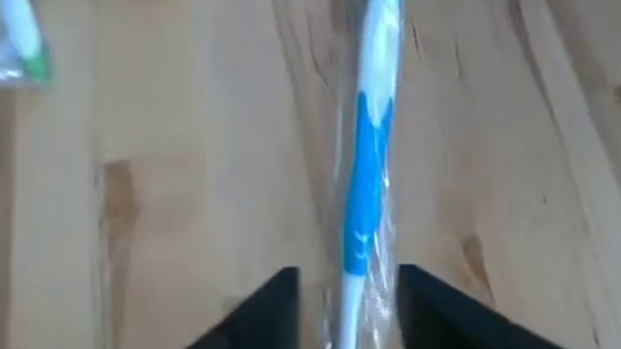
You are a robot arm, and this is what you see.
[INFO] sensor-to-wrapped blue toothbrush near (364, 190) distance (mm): 149
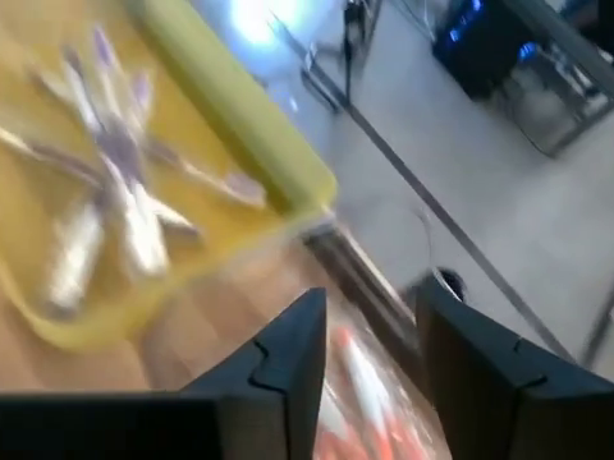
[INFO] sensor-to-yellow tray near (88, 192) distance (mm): 269
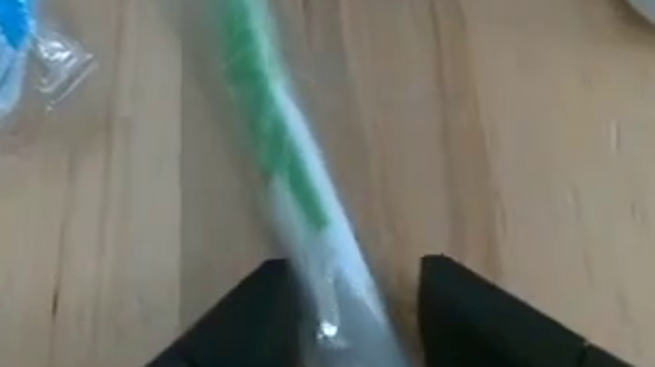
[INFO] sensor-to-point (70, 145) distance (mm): 117
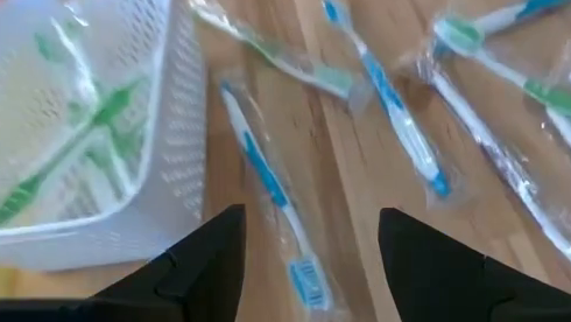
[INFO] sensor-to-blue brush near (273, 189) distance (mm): 240
